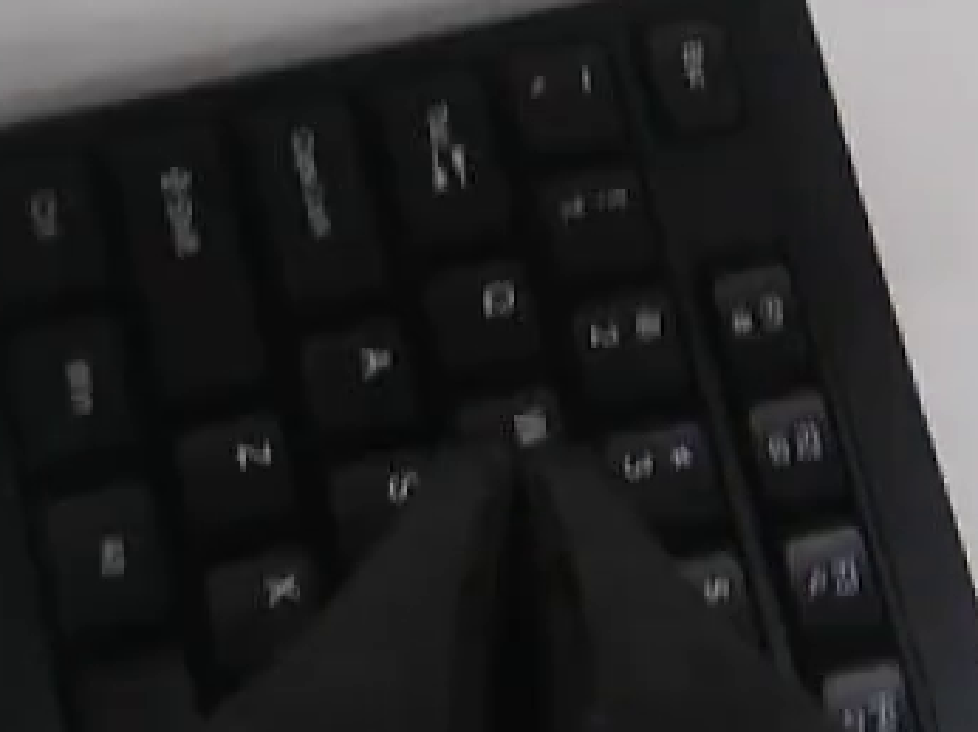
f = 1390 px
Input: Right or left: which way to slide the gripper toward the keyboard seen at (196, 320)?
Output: left
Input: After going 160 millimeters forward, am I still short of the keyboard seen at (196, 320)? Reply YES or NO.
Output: NO
